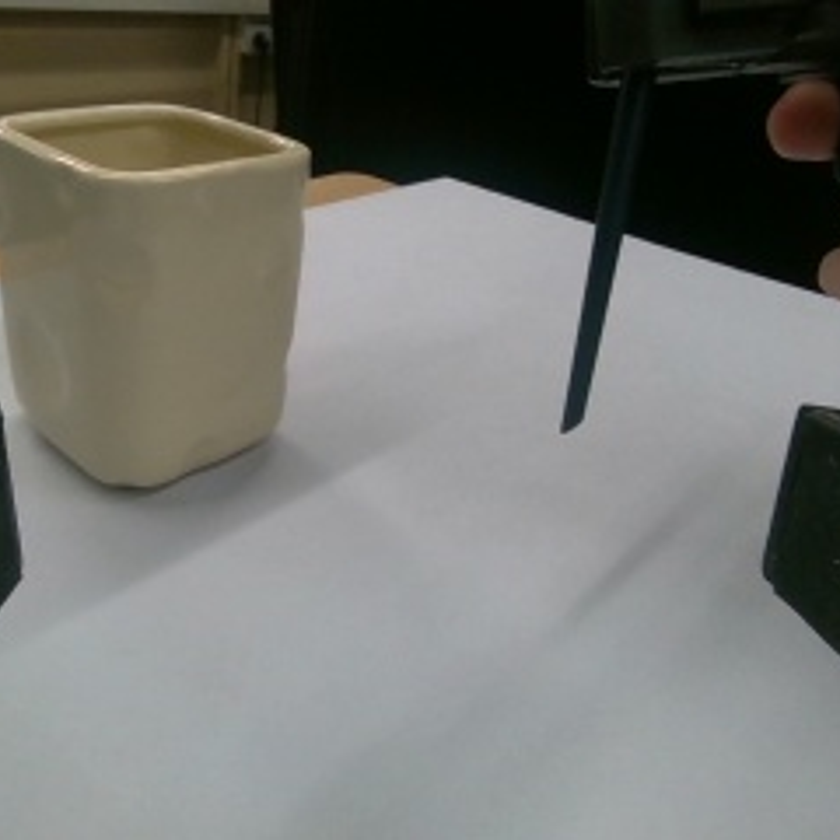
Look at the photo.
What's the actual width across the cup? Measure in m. Just about 0.095 metres.
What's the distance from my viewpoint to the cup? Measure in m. 0.198 metres, roughly.
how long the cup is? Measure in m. Roughly 0.135 metres at its longest.
